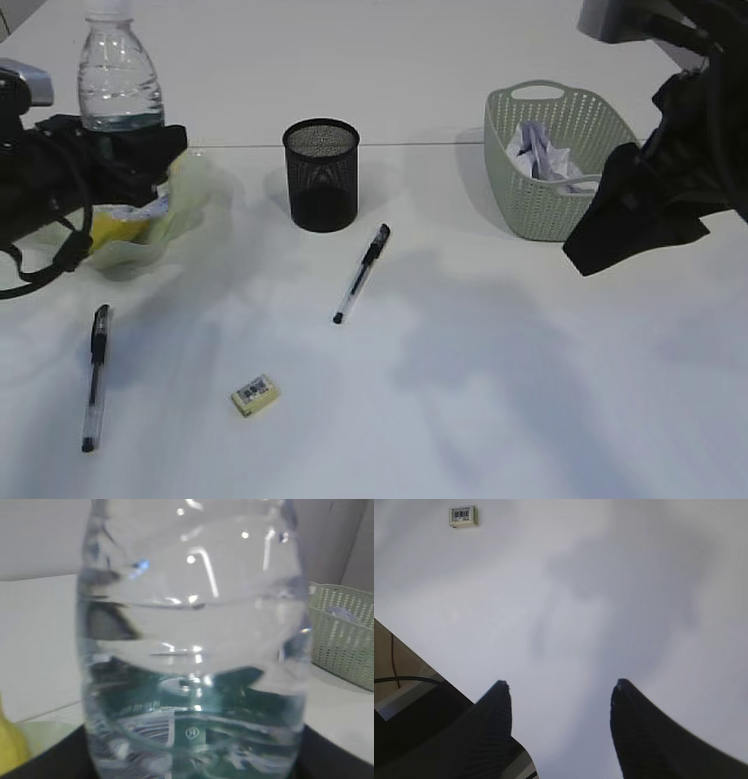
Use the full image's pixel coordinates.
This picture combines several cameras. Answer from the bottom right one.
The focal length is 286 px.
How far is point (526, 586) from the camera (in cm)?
34.3
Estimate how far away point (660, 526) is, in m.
0.317
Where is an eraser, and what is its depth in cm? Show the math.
Pixel: (463, 516)
Opposite edges: (449, 518), (479, 515)
Apparent size = √((479 − 449)² + (518 − 515)²) = 30 px
True size ≈ 3.6 cm
Distance from the camera = focal length × true size ÷ apparent size = 286 × 3.6 ÷ 30 = 34.3 cm
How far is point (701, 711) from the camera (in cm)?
30.2
